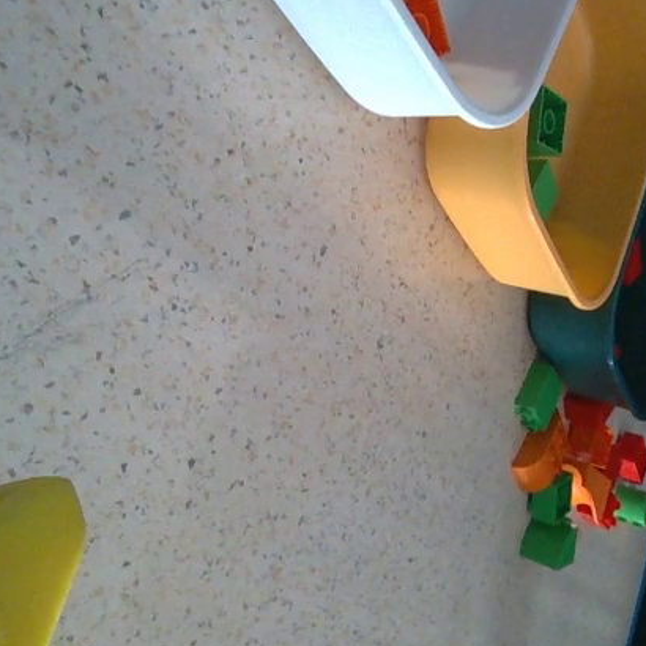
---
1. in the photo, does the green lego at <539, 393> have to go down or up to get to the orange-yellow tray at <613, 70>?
up
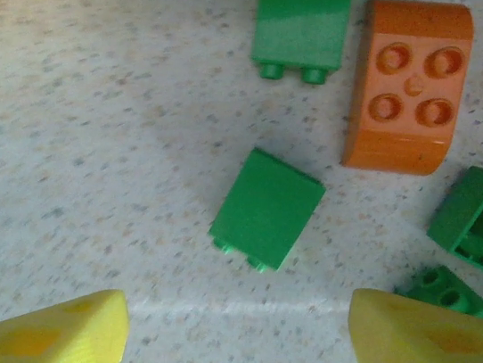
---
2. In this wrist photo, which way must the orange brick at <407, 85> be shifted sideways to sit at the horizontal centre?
left
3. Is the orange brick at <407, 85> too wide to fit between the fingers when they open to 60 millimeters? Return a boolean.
false
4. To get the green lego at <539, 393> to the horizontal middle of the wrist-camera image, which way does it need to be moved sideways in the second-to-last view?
left
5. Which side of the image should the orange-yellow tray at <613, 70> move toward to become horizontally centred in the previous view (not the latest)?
left
